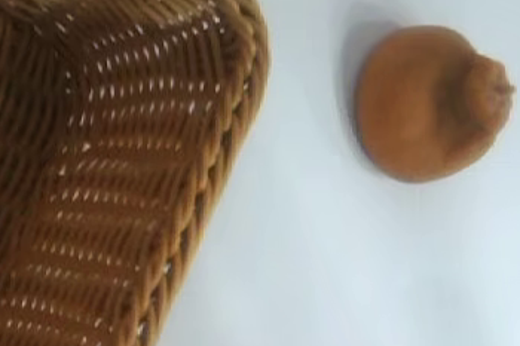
Question: How much is the width of the orange in centimeters? Return JSON.
Answer: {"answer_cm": 8.2}

Question: I'd like the distance from the camera to the orange. Measure in centimeters. Return JSON.
Answer: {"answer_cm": 40.0}

